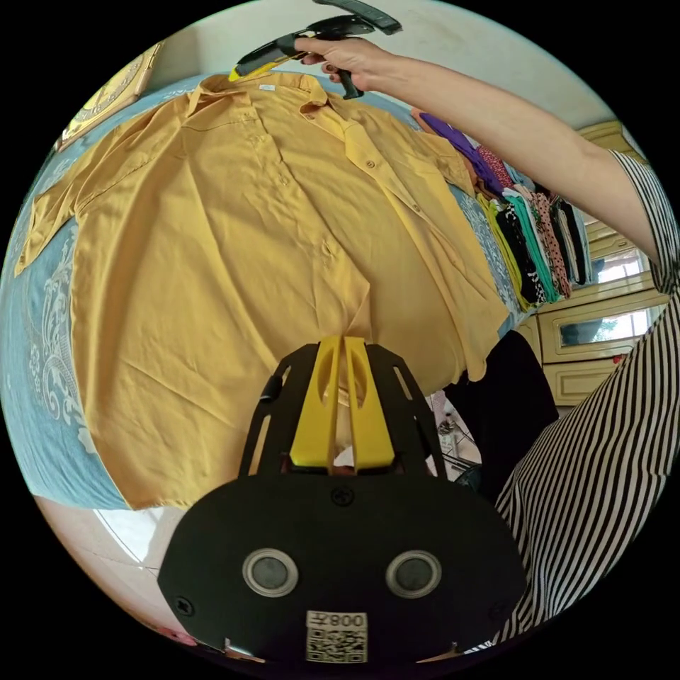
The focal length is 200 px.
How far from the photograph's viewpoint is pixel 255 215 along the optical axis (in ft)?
0.540

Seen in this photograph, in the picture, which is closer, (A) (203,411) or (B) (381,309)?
(A) (203,411)

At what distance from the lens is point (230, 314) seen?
0.479ft

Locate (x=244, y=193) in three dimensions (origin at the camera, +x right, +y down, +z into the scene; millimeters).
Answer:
(-105, -164, 161)

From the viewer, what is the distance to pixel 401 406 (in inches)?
3.11

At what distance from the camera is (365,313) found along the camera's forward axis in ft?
0.656

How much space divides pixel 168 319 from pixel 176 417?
0.077 meters

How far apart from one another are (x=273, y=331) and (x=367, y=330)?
9.1cm

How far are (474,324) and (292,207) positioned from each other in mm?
301

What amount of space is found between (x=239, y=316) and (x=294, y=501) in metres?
0.143

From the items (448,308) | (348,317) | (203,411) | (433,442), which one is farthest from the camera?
(448,308)

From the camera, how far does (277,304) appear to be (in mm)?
165

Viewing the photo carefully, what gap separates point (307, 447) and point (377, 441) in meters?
0.025

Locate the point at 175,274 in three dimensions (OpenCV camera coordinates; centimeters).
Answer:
(-14.2, -6.1, 12.8)

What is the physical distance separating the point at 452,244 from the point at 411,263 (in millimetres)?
113

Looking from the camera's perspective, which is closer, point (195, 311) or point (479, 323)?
point (195, 311)

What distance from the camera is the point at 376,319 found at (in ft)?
0.679

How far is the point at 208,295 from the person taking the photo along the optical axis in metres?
0.140

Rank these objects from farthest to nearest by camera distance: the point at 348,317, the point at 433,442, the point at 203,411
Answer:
the point at 348,317 → the point at 203,411 → the point at 433,442

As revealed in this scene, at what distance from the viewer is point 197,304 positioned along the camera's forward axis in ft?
0.444

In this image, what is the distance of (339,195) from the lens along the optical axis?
210mm

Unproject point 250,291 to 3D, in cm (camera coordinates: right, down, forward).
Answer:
(-7.8, -4.6, 15.6)

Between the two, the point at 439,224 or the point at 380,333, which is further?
the point at 439,224
